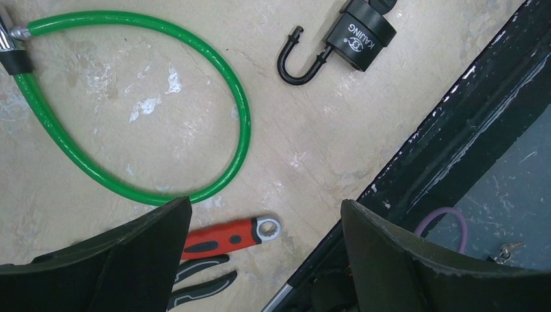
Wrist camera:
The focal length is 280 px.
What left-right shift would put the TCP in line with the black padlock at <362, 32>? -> 8.6 cm to the right.
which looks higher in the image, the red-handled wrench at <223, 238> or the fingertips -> The fingertips.
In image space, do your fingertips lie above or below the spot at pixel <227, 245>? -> Above.
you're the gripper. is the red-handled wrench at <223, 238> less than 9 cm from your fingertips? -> No.
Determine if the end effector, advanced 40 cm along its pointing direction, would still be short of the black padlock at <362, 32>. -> No.
